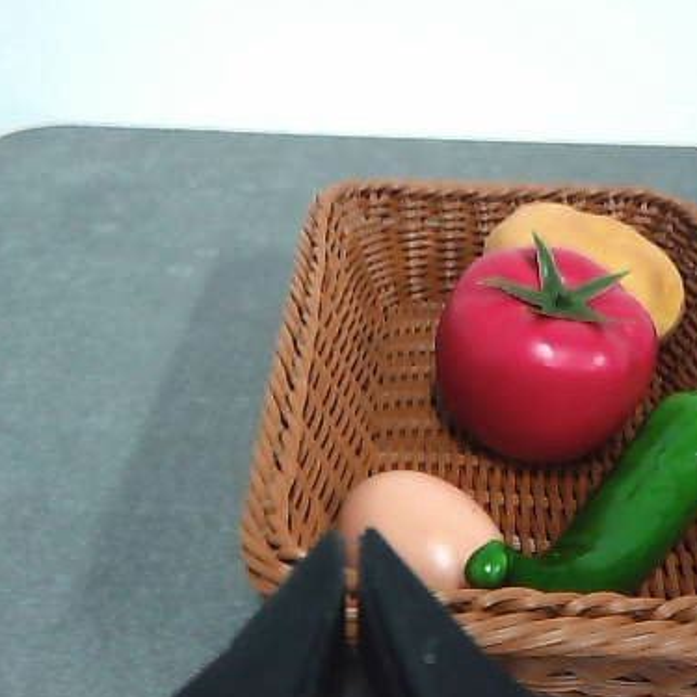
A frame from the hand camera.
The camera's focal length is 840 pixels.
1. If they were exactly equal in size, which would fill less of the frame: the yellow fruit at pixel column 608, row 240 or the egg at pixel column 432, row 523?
the yellow fruit
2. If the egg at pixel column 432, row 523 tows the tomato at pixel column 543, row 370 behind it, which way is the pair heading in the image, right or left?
left
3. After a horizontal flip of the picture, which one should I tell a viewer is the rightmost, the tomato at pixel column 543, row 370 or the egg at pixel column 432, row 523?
the egg
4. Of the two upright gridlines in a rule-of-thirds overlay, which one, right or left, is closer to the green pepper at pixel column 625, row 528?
right
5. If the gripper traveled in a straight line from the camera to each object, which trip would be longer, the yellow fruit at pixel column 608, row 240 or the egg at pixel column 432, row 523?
the yellow fruit
